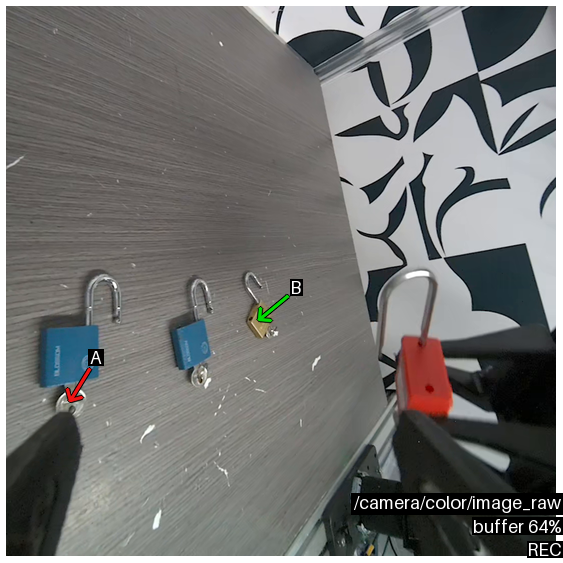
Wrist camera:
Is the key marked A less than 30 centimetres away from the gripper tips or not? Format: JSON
{"estimate": true}
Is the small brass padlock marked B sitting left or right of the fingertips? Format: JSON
{"estimate": "right"}
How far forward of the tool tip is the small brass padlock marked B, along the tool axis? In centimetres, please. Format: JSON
{"estimate_cm": 26.4}
